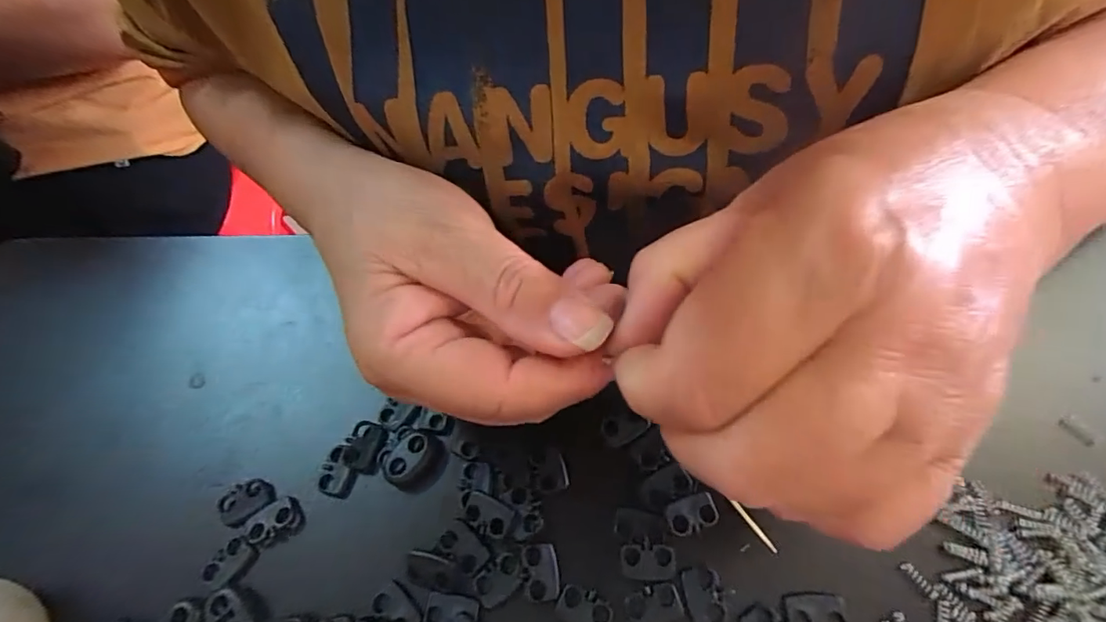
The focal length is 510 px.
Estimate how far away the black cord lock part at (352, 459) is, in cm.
19.4
